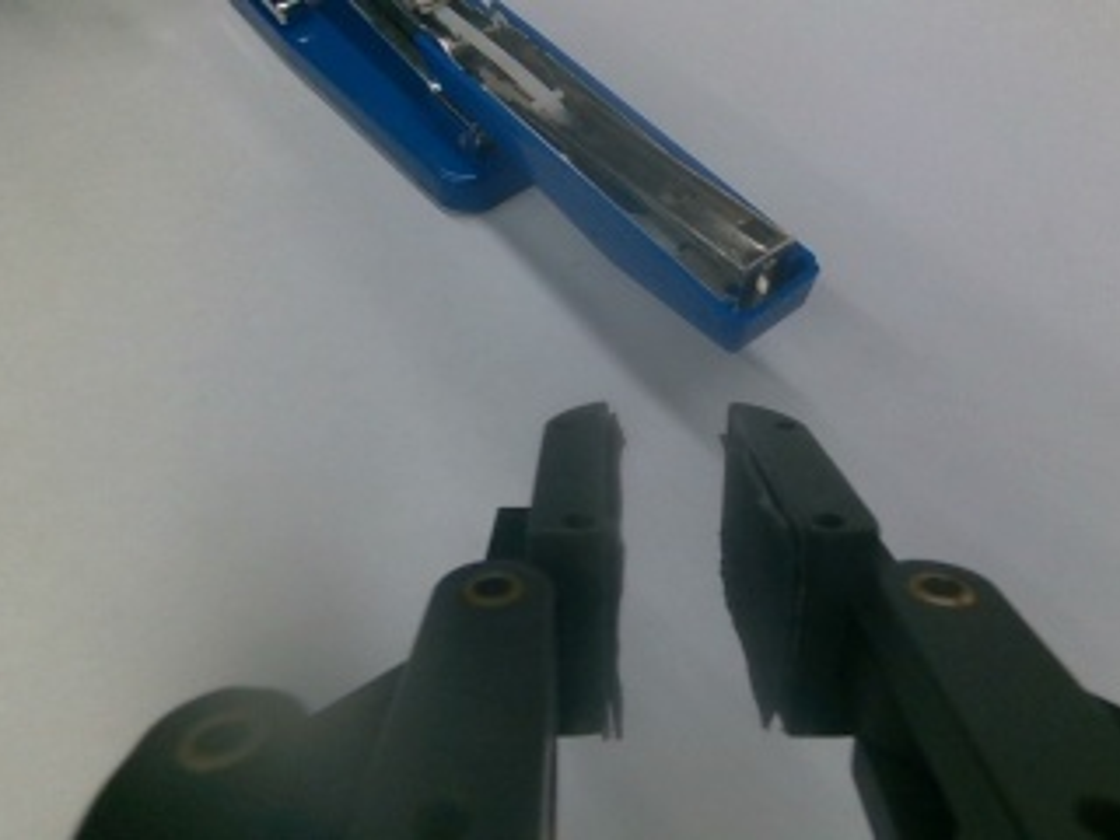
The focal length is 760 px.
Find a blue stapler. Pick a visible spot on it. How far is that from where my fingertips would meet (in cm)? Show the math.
Where the fingertips would meet: pixel (660, 463), depth ≈ 11.2 cm
Blue stapler: pixel (481, 110), depth ≈ 18.0 cm
Ahead = object depth − fingertip depth = 18.0 − 11.2 = 6.8 cm
Right of the fingertips ≈ -3.7 cm
Down from the fingertips ≈ -8.0 cm
Straight-line distance = √(ahead² + right² + down²) = √(6.8² + (-3.7)² + (-8.0)²) = 11.1 cm
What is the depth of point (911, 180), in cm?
21.0
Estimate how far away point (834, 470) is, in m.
0.09
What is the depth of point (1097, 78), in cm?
23.2
